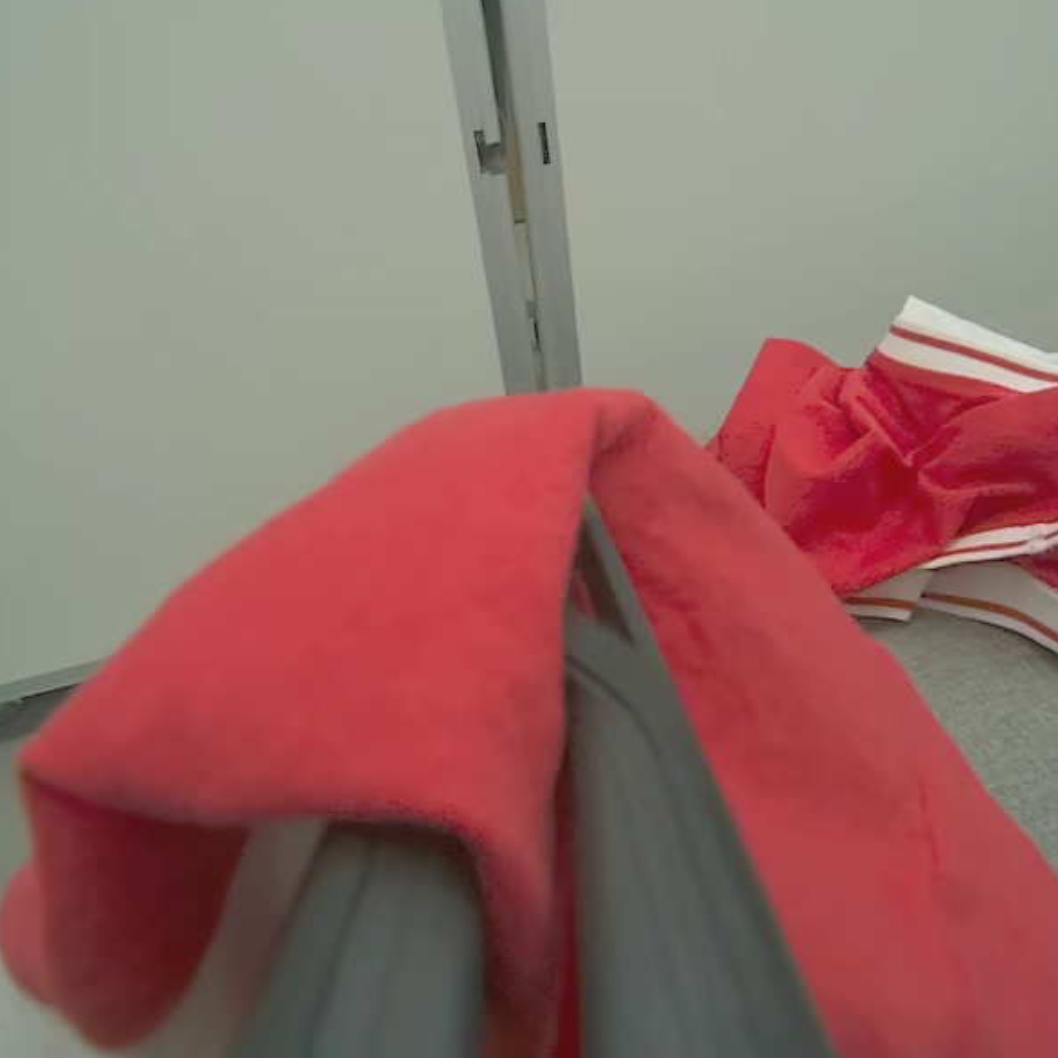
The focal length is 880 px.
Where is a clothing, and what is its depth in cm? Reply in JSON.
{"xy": [999, 481], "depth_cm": 31.5}
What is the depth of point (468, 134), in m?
0.746
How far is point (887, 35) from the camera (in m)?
0.781
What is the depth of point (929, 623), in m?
0.334
